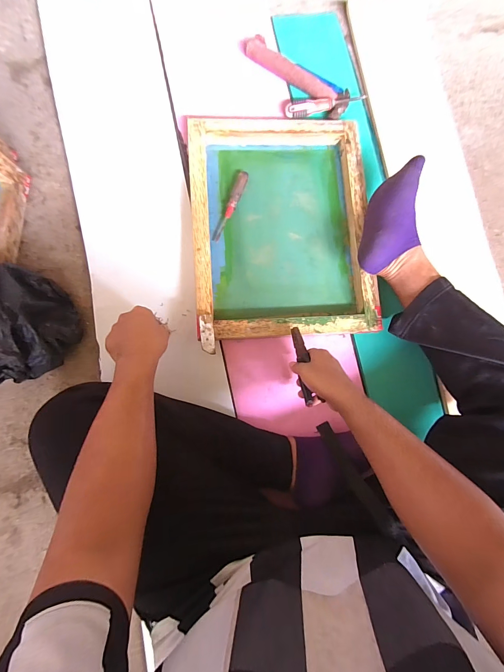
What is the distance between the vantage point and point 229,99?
0.688 meters

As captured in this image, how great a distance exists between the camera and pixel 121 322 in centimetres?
48.4

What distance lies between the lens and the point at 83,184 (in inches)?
24.84

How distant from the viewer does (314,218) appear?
2.169ft

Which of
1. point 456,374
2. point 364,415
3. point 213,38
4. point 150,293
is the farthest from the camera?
point 213,38

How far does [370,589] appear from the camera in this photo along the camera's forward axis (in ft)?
0.985

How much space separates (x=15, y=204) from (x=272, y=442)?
0.678m

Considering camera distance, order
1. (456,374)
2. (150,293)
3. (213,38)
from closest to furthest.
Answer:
(456,374) → (150,293) → (213,38)

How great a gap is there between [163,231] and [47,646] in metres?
0.617

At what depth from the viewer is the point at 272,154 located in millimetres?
680

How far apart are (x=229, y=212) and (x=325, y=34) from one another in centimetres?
50.5

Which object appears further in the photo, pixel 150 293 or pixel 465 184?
pixel 465 184

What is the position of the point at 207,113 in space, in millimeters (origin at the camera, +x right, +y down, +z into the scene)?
(-99, -496, 678)

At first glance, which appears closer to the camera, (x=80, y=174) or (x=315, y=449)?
(x=315, y=449)

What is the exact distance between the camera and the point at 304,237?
2.161ft

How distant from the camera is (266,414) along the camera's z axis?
0.613 meters

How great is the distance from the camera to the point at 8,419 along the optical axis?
0.570 metres

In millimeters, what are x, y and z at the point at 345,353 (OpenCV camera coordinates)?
(198, 38, 642)

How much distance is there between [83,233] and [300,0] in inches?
30.07

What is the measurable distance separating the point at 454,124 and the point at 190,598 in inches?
42.33

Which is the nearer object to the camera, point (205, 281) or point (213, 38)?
point (205, 281)

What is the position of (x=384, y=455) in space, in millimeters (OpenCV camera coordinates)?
(169, 152, 388)

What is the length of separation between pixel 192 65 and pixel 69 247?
0.489 m
